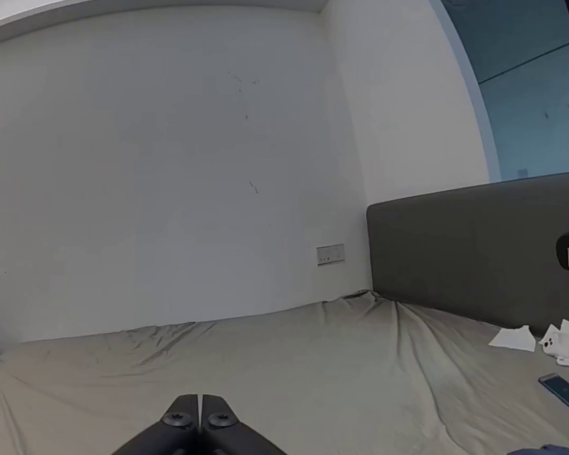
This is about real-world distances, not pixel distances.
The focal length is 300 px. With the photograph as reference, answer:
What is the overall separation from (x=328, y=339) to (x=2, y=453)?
1.07 metres

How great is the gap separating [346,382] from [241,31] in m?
1.86

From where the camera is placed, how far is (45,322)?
1.11 m

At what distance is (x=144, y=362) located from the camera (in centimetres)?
90.7

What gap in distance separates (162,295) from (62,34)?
5.433ft

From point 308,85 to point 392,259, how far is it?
3.559ft

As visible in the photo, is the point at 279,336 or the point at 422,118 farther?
the point at 422,118

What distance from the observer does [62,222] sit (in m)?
1.19

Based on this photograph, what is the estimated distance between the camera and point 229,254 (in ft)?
4.86

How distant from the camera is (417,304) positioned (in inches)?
54.18

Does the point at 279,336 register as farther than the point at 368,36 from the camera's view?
No

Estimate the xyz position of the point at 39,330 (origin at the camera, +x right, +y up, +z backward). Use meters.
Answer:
(-1.202, -0.503, -1.097)

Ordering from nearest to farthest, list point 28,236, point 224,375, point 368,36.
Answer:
1. point 224,375
2. point 28,236
3. point 368,36

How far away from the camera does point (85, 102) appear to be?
1.26 meters

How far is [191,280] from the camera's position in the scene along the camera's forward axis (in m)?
1.41

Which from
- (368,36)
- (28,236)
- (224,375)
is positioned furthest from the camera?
(368,36)

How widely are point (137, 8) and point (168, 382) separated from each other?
1970mm

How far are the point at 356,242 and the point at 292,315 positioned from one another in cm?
59.8

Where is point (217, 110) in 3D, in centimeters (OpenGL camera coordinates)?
(-32.6, 62.4, -151.1)

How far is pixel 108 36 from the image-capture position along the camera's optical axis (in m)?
1.32

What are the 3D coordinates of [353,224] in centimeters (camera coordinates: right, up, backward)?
(40.4, 2.2, -175.4)

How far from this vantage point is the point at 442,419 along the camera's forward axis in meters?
0.52

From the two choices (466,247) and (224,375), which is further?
(466,247)
